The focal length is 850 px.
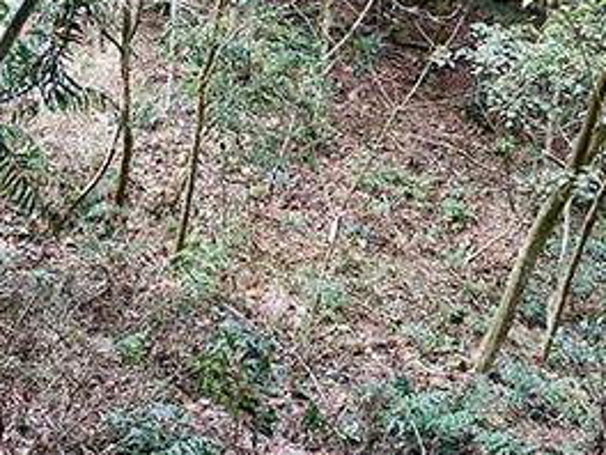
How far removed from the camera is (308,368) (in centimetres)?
769

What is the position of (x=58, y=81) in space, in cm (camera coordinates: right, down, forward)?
(-193, -116, 663)

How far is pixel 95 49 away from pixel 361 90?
5046mm

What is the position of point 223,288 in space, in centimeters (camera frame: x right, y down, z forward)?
(-76, 56, 835)

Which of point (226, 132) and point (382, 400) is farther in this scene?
point (226, 132)

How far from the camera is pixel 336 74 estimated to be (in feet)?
50.7

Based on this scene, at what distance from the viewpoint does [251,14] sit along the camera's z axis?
11.3m

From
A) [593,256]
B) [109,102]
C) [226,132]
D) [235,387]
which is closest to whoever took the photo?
[235,387]

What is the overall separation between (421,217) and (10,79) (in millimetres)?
8124

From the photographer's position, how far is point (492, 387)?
8.98 m

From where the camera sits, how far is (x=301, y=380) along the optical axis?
24.3ft

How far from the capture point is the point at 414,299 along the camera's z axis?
36.1 feet

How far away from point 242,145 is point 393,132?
4.36 m

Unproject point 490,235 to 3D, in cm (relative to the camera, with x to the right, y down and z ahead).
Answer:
(294, 9, 1359)

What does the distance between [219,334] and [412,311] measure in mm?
4736

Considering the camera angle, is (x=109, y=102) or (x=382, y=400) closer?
(x=382, y=400)

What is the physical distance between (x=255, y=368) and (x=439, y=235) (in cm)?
726

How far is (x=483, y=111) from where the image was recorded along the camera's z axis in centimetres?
1612

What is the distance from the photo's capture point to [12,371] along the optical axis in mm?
4878

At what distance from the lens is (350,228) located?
11.9 m

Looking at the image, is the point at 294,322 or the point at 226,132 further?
the point at 226,132

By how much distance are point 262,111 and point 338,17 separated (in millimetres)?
4985

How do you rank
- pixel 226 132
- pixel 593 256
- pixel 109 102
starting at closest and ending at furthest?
pixel 109 102 → pixel 226 132 → pixel 593 256
